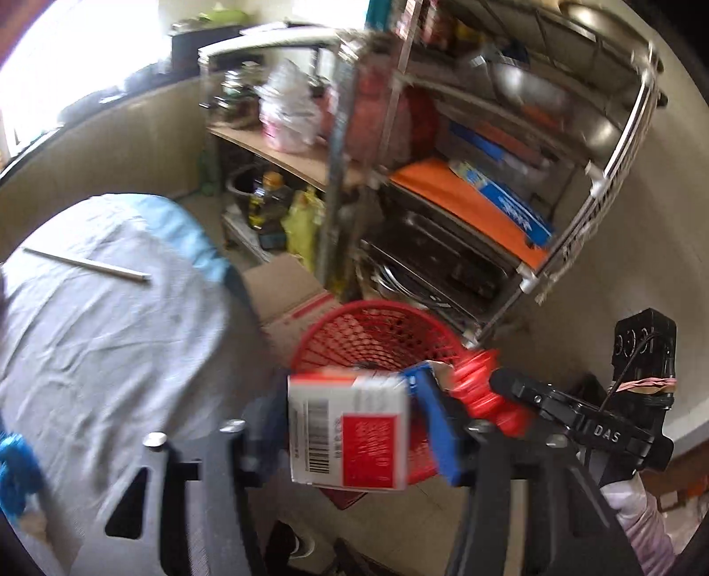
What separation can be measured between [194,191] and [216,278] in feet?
4.911

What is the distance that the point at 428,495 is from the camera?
697mm

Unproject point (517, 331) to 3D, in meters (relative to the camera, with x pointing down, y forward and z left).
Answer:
(0.101, 0.896, -0.622)

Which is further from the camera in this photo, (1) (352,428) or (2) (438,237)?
(2) (438,237)

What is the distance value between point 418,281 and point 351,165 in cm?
26.0

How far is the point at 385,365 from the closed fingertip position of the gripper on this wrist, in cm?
33.3

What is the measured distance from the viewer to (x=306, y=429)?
90 mm

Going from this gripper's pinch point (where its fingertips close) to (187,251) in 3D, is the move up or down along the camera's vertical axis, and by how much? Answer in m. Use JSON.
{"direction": "up", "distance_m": 0.105}

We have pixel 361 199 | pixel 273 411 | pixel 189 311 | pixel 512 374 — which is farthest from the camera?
pixel 361 199

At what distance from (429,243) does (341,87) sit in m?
0.410

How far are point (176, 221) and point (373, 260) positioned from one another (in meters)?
0.392

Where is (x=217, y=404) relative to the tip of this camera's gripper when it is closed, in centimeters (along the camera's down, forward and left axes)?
(5.3, 7.6, 11.9)

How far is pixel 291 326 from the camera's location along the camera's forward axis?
1.589ft

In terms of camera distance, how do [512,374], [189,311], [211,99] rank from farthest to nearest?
[211,99] > [189,311] > [512,374]

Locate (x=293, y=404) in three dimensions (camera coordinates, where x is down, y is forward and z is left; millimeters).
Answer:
(36, 92, 22)

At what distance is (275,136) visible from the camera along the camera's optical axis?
514 millimetres

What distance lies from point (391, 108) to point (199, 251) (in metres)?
0.349

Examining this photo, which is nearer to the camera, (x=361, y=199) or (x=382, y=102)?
(x=382, y=102)

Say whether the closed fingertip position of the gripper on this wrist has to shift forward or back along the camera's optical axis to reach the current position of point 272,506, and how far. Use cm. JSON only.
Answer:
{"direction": "forward", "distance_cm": 8.1}

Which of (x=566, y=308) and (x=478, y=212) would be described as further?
(x=566, y=308)

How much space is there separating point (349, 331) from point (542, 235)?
358mm

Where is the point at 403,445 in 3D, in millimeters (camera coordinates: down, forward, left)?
(49, 84, -17)

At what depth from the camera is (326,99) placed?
460 millimetres

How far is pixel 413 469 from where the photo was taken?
0.821 feet

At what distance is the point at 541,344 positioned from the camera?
84.4 cm

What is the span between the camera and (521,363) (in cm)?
93.6

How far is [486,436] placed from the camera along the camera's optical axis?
67mm
